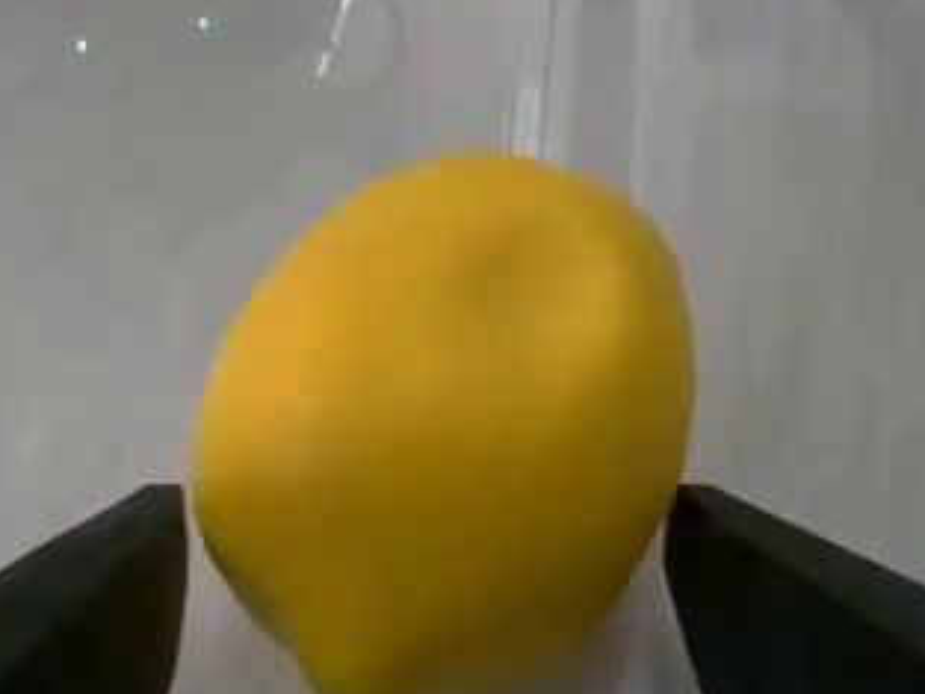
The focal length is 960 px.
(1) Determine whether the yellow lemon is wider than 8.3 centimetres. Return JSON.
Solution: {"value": false}
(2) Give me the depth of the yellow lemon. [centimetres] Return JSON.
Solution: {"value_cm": 8.7}
